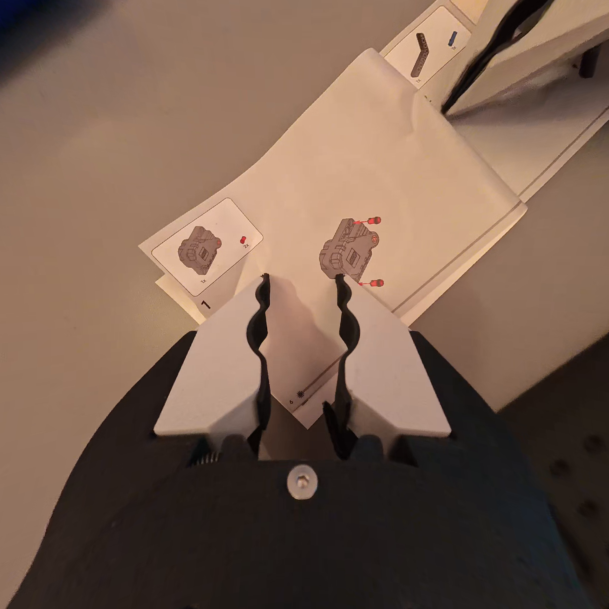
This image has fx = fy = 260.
Input: Along the viewing direction, how far away is the surface at x=165, y=350?
Output: 152 mm
Input: In this photo, does the surface at x=528, y=173 lie less than 340 mm from the point the shot was taken from? (Y/N)
Output: Y
Input: From this vantage point, how far off is the grey tabletop at x=99, y=132?
Output: 158 mm
